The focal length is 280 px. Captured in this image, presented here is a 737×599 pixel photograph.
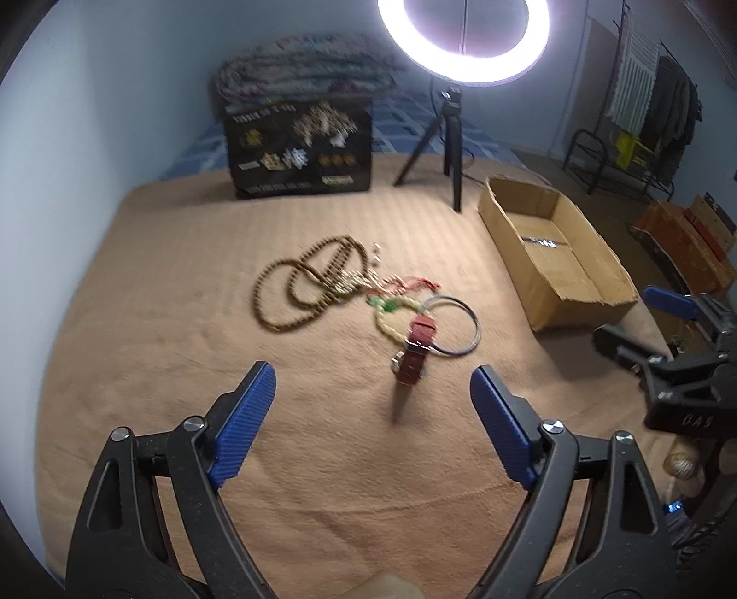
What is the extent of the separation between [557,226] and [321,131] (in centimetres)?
44.2

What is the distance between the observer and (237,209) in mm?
416

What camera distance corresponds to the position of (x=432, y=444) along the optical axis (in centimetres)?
21.1

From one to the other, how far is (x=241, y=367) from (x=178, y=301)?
13.4cm

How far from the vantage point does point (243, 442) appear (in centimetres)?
8.0

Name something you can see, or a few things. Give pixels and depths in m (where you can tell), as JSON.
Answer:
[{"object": "pale bead bracelet", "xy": [384, 322]}, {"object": "thin metal bangle", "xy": [465, 341]}, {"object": "red watch strap", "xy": [417, 349], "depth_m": 0.214}, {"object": "tan blanket", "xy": [184, 322], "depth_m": 0.272}, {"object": "tripod", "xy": [451, 109], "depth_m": 0.371}, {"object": "looped brown bead necklace", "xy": [300, 295]}]

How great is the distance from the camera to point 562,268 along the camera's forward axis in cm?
36.1

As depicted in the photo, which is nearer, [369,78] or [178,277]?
[178,277]

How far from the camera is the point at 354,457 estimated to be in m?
0.203

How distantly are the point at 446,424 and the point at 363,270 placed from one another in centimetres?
19.4

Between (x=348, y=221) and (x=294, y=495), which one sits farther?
(x=348, y=221)

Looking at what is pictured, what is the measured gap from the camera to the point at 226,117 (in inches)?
13.29

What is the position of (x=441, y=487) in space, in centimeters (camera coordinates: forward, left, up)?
(18.6, -5.9, -16.1)

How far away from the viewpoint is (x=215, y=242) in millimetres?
362

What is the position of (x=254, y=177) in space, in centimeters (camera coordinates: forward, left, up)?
(41.8, 19.1, 18.8)

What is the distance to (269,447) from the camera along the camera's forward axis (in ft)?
0.665

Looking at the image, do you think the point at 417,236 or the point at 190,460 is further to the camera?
the point at 417,236

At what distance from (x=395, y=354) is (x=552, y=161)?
226.1 cm
